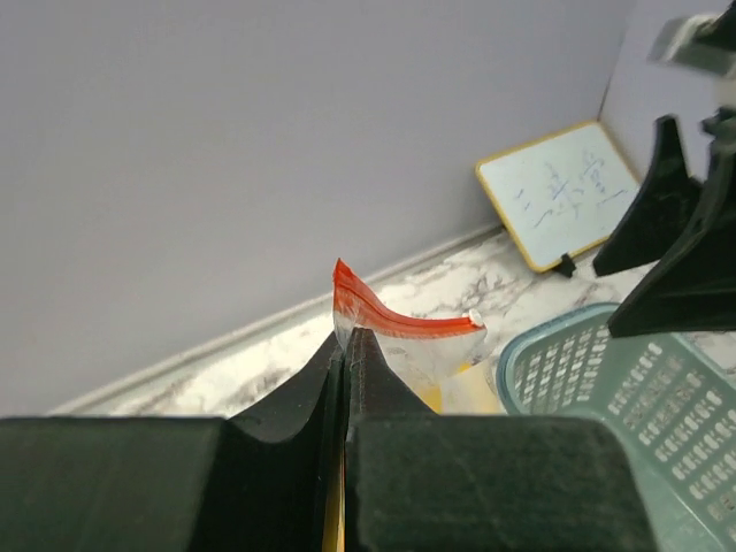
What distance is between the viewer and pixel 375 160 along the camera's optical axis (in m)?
0.65

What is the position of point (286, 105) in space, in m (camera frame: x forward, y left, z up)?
(0.538, 0.102, 0.212)

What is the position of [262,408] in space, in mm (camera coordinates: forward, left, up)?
(82, 20, -23)

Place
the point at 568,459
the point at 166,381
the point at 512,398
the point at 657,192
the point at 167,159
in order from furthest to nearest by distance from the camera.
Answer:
the point at 166,381 → the point at 167,159 → the point at 512,398 → the point at 657,192 → the point at 568,459

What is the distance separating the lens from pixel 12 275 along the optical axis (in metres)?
0.50

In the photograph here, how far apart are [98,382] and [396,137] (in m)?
0.55

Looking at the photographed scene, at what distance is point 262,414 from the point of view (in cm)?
7.9

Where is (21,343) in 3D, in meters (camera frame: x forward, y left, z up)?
(0.551, 0.434, -0.076)

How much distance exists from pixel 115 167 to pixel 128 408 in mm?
333

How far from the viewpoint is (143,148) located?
0.49 meters

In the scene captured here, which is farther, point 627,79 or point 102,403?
point 627,79

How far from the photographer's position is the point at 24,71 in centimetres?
40.1

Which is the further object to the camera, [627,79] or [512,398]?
[627,79]

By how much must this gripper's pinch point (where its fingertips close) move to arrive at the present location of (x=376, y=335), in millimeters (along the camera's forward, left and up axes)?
(5, -9, 0)

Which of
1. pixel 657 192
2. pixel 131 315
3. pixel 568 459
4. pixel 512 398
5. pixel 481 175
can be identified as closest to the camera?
pixel 568 459

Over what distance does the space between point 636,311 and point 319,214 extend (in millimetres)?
473

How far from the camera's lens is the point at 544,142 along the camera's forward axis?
0.80 metres

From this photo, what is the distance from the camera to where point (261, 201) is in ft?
1.97

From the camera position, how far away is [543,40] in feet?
2.21

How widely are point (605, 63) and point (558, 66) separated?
12.0 cm

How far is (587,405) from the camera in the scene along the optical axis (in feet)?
1.85

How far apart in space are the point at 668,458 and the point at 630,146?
1.898 ft

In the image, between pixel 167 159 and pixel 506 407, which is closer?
pixel 506 407

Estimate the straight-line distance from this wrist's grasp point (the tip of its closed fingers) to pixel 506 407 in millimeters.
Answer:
301

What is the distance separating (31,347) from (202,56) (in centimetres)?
41.7

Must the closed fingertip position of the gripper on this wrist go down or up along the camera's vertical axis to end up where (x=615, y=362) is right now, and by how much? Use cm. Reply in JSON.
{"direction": "down", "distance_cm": 7.3}

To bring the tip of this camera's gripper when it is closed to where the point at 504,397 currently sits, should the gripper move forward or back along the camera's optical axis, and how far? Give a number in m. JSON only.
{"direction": "forward", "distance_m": 0.257}
